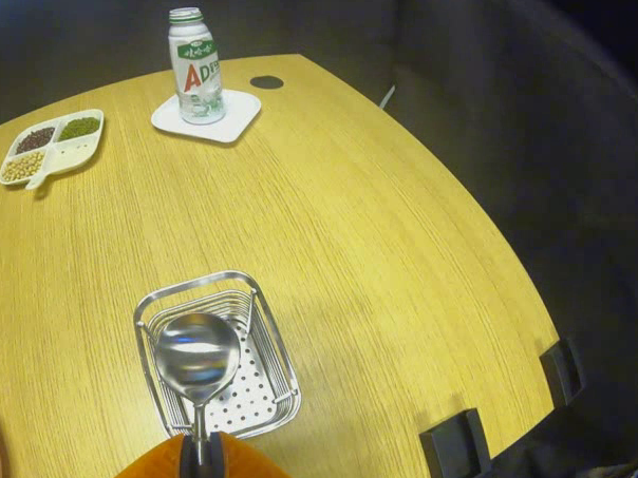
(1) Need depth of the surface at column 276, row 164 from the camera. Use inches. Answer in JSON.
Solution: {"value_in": 16.1}
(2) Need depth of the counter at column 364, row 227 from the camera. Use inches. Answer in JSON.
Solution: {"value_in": 14.6}
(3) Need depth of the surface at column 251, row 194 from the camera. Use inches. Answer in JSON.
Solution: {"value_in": 14.6}
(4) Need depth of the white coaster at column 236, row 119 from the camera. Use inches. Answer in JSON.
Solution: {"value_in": 17.5}
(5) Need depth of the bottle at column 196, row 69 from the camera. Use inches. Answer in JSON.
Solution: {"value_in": 14.0}
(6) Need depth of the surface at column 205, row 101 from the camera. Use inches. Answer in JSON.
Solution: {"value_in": 15.9}
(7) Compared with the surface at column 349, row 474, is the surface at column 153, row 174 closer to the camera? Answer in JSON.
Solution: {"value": false}
